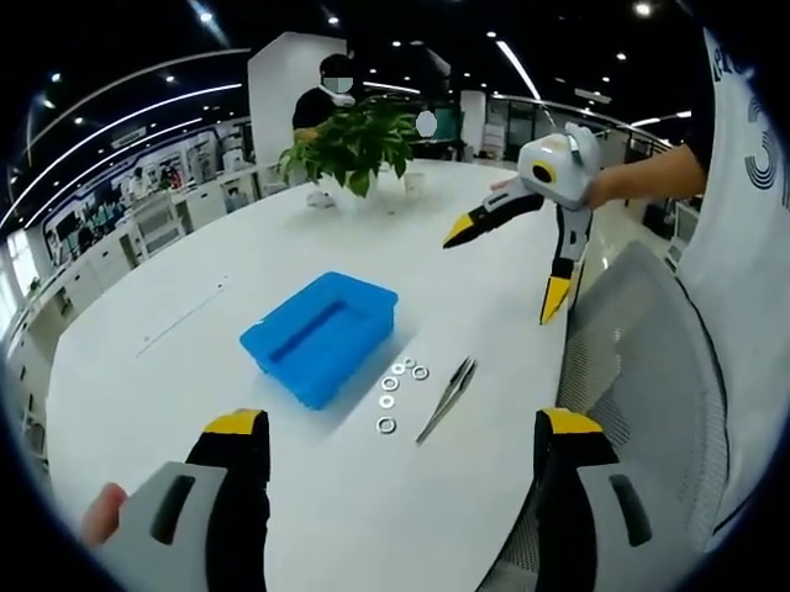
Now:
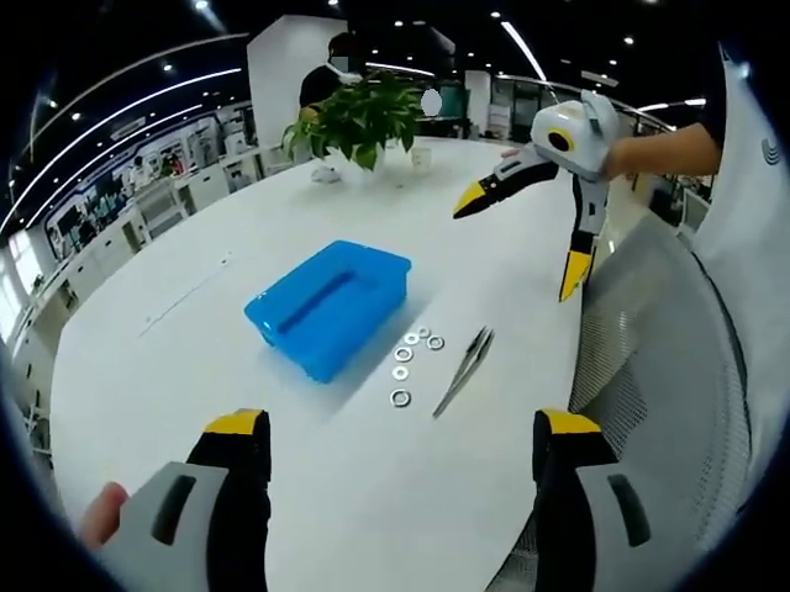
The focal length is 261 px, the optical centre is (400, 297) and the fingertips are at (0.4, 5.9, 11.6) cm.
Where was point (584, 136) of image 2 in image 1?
[566, 167]
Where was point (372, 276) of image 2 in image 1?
[361, 308]
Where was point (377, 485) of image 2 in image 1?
[364, 503]
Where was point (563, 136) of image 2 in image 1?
[546, 169]
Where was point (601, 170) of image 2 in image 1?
[583, 199]
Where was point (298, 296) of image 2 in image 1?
[291, 326]
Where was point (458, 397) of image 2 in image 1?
[441, 424]
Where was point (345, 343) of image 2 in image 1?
[335, 372]
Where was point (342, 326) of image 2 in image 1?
[332, 358]
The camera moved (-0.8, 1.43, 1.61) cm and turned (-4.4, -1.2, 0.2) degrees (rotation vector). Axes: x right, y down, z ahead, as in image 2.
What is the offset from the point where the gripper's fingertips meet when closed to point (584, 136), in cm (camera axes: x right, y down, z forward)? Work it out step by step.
In image 1: (566, 167)
Lens distortion: too large to triangulate
Estimated depth ≈ 14.6 cm
Right of the camera ≈ 15.5 cm
Down from the camera ≈ -13.6 cm
From the fingertips = (right, down, depth) - fingertips = (15.5, -13.6, 14.6) - (0.4, 5.9, 11.6) = (15.1, -19.5, 3.0) cm
If I closed now, would that point be between the fingertips? no
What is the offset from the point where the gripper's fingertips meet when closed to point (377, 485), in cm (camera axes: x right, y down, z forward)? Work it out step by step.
In image 1: (364, 503)
Lens distortion: too large to triangulate
Estimated depth ≈ 16.8 cm
Right of the camera ≈ -1.8 cm
Down from the camera ≈ 14.9 cm
From the fingertips = (right, down, depth) - fingertips = (-1.8, 14.9, 16.8) - (0.4, 5.9, 11.6) = (-2.2, 9.0, 5.2) cm
If I closed now, would that point be between the fingertips? no
